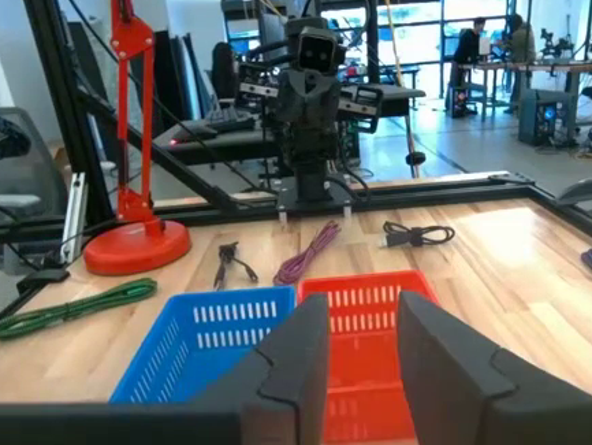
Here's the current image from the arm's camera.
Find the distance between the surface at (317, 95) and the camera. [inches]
about 20.4 in
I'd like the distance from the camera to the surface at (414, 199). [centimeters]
about 74.1 cm
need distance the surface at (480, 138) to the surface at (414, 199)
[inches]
about 168.9 in
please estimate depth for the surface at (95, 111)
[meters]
about 0.687 m
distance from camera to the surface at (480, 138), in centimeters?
about 456.9 cm
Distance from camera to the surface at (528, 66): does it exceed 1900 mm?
yes
